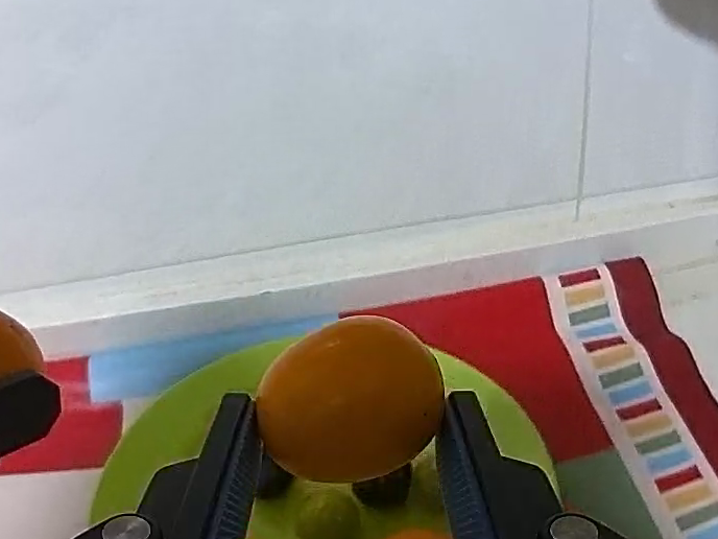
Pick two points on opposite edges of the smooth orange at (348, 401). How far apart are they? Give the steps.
Actual size: about 2.8 cm
Endpoints: (320, 329), (378, 475)
Size in the image = sqrt((378 - 320)^2 + (475 - 329)^2) = 157 px
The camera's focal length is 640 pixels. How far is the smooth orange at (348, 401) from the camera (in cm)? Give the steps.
Depth = focal length * actual size / size in the image = 640 * 2.8 / 157 = 11.4 cm
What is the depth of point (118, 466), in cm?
29.6
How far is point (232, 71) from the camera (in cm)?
30.8
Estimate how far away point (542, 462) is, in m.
0.273
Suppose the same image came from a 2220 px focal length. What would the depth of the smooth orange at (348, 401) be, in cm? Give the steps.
Depth = focal length * actual size / size in the image = 2220 * 2.8 / 157 = 39.6 cm
